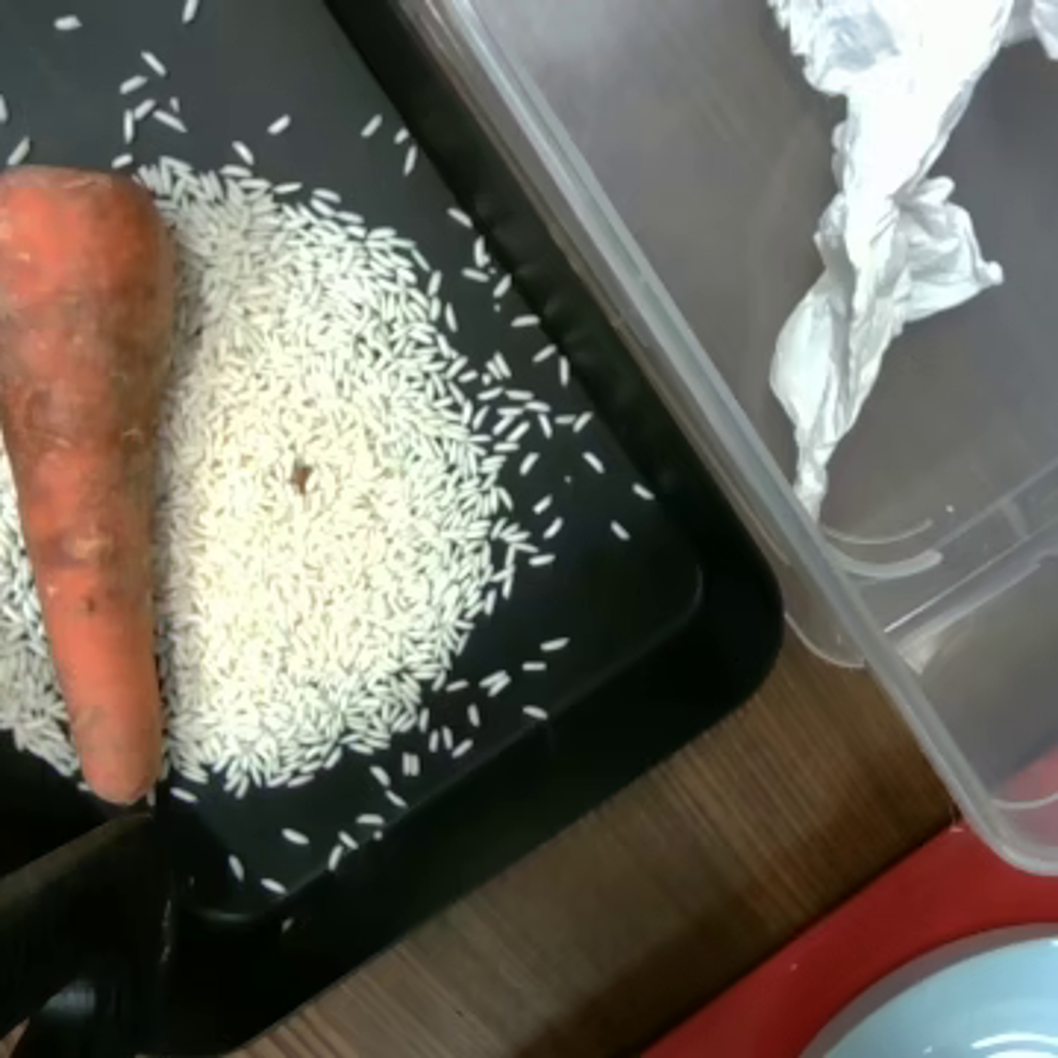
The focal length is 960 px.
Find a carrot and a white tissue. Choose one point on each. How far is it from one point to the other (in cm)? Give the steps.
Carrot: at (69, 245), depth ≈ 18.4 cm
White tissue: at (897, 54), depth ≈ 20.3 cm
Difference in the image plane ≈ 17.3 cm
Depth difference = 20.3 − 18.4 = 1.9 cm
Distance = √(difference in the image plane² + depth difference²) = √(17.3² + 1.9²) = 17.4 cm
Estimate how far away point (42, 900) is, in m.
0.076
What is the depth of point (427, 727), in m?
0.253
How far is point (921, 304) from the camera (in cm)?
24.2
